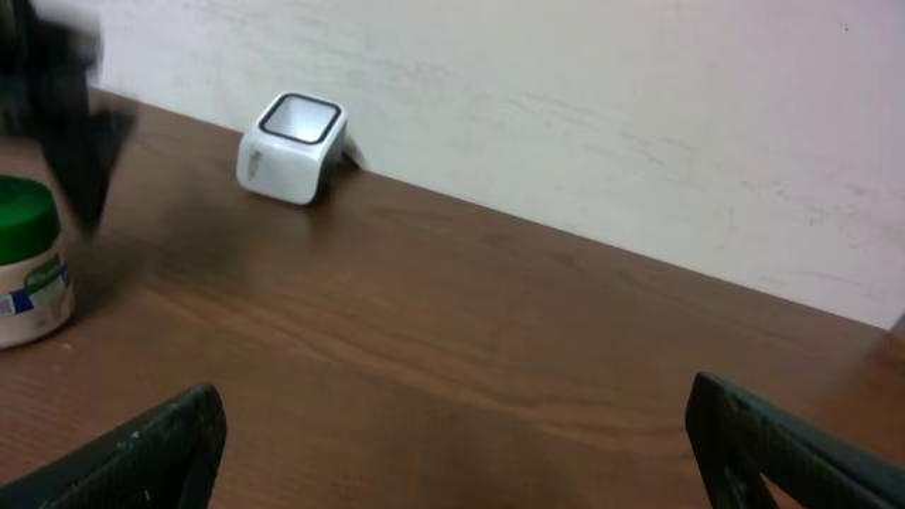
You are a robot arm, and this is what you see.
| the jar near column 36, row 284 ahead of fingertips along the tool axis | 153 mm |
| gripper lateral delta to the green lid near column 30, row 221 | left 226 mm |
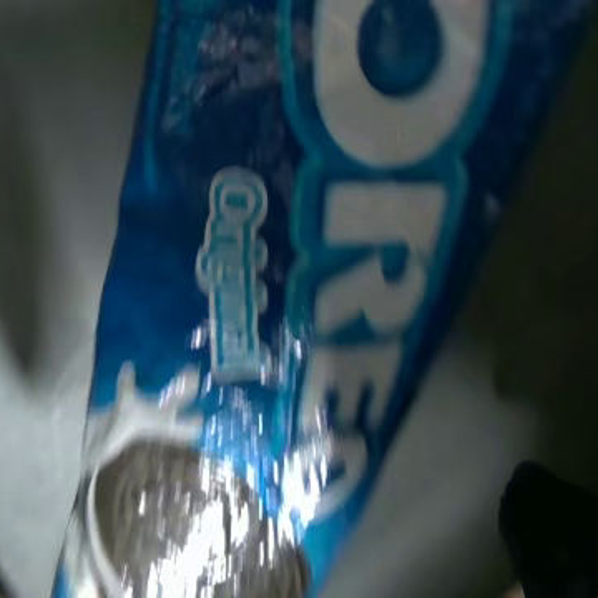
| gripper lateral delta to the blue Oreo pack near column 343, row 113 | right 14 mm |
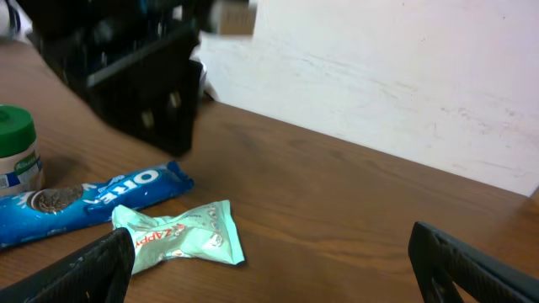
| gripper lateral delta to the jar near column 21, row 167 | left 234 mm |
